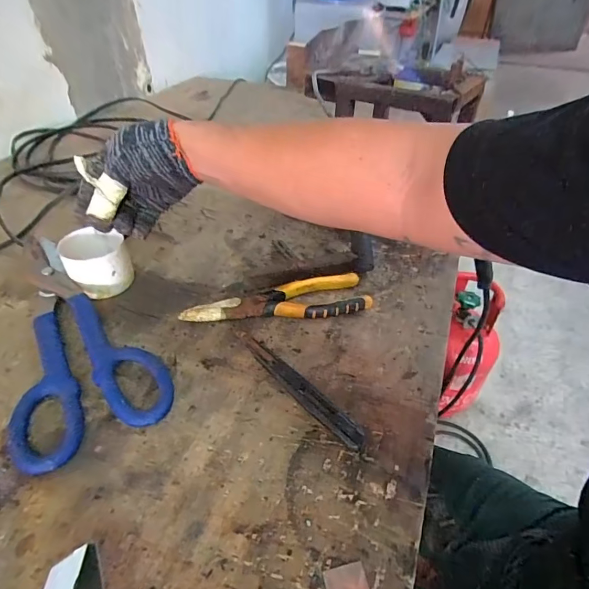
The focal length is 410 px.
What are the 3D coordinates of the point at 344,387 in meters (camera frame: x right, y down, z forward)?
(0.043, 0.081, 0.356)

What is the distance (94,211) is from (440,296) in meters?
0.370

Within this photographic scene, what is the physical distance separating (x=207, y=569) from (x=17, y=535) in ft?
0.416

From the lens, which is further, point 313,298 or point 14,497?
point 313,298

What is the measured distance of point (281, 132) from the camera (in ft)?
1.131

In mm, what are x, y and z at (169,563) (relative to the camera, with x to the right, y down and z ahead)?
(-78, 168, 252)

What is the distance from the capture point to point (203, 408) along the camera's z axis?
33.7 cm

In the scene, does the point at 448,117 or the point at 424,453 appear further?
the point at 448,117

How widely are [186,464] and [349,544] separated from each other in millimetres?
126

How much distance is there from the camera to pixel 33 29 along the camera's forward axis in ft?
2.420

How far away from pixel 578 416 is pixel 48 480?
142.3 cm

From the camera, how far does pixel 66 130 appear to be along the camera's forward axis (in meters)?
0.771

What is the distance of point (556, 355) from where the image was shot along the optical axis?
1381mm

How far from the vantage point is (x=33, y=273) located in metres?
0.424

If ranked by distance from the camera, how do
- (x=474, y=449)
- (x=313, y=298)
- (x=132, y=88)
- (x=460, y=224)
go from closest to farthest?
1. (x=460, y=224)
2. (x=313, y=298)
3. (x=132, y=88)
4. (x=474, y=449)

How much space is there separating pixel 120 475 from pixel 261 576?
12.2cm

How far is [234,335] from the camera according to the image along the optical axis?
15.54 inches

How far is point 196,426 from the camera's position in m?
0.325

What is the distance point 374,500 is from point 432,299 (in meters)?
0.232

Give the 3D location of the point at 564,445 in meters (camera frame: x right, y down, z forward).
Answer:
(0.771, 0.431, 1.172)

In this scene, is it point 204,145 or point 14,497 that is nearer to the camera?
point 14,497

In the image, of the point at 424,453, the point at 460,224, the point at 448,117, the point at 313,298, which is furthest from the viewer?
the point at 448,117

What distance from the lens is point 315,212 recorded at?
1.185 feet
